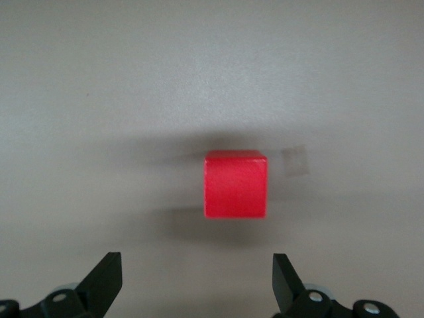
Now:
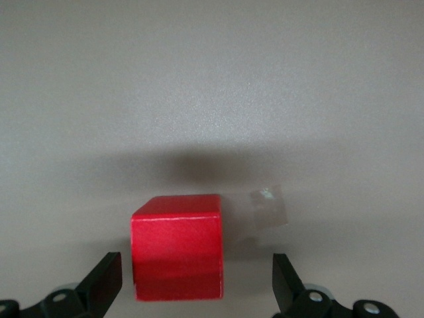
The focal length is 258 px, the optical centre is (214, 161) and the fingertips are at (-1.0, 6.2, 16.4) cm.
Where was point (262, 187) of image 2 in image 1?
[290, 146]
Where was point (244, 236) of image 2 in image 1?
[276, 182]
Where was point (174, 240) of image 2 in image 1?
[234, 175]
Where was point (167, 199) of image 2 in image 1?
[223, 151]
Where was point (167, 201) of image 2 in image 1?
[224, 152]
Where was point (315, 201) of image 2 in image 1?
[330, 158]
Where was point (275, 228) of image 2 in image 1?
[299, 177]
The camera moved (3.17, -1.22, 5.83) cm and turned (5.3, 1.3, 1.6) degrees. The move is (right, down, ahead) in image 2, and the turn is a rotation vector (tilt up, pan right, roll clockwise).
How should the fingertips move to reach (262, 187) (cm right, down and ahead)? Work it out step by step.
In image 1: (290, 146)
Lens distortion: small, but the parallax is too slight for a reliable depth
Estimated depth ≈ 17.9 cm
Right of the camera = (x − centre x) × depth / focal length = (262 − 214) × 17.9 / 258 = 3.3 cm
Down from the camera = (y − centre y) × depth / focal length = (187 − 161) × 17.9 / 258 = 1.8 cm
From the fingertips = (right, down, depth) − fingertips = (3.3, 1.8, 17.9) − (-1.0, 6.2, 16.4) = (4.3, -4.4, 1.5) cm
Between the fingers? no
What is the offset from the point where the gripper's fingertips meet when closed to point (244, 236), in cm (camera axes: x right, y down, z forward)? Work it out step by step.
In image 1: (276, 182)
Lens distortion: small
Without the rotation = (276, 182) rotated by (-5.3, -1.3, -1.6) degrees = (271, 204)
Shift in y = 204 − 236 = -32 px
Pixels from centre = 204 − 161 = 43 px
Depth = (focal length × move down − pixels from centre × move ahead) / shift = (258 × (-1.22) − 43 × 5.83) / (-32) = (-314.76 − 250.69) / (-32) = -565.45 / (-32) = 17.7 cm
Right of the camera = (x − centre x) × depth / focal length = (244 − 214) × 17.7 / 258 = 2.1 cm
Down from the camera = (y − centre y) × depth / focal length = (236 − 161) × 17.7 / 258 = 5.1 cm
From the fingertips = (right, down, depth) − fingertips = (2.1, 5.1, 17.7) − (-1.0, 6.2, 16.4) = (3.1, -1.1, 1.3) cm
Between the fingers? maybe
